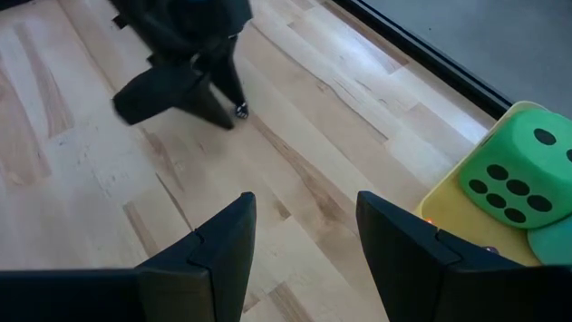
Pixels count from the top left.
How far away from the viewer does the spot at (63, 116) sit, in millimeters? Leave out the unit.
348

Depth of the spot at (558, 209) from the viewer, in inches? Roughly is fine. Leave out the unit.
9

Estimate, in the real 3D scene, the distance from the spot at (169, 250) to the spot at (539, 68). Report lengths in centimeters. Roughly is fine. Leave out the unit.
216

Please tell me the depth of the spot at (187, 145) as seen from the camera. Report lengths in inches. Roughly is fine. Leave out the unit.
13

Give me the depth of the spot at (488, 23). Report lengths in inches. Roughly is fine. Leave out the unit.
70

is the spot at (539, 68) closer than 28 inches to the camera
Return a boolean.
false

